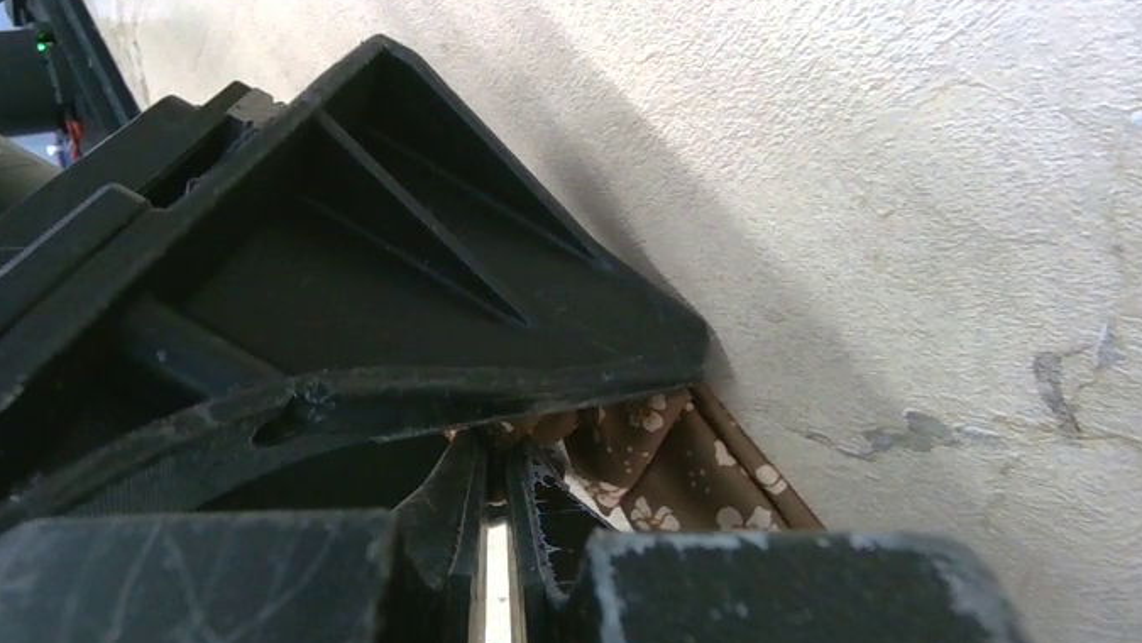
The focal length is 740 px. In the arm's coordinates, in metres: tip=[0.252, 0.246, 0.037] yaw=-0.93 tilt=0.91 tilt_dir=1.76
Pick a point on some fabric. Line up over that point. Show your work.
Fabric: at (669, 466)
Going straight down, the gripper lands at: (602, 383)
Gap right in the image ~ 0.024 m
Gap up in the image ~ -0.005 m
Image right, in the arm's axes = (cos(yaw), sin(yaw)) = (cos(-0.93), sin(-0.93)) = (0.598, -0.802)
Image up, in the arm's axes = (-sin(yaw), cos(yaw)) = (0.802, 0.598)
Move = gap right * image right + gap up * image up = 0.024 * (0.598, -0.802) + (-0.005) * (0.802, 0.598) = (0.010, -0.022) m
Target = tip + move = (0.252, 0.246) + (0.010, -0.022) = (0.262, 0.224) m
Length of the move = sqrt(0.010**2 + (-0.022)**2) = 0.024 m
Lined up to begin with (within 0.02 m)? 0.024 >= 0.02, so no
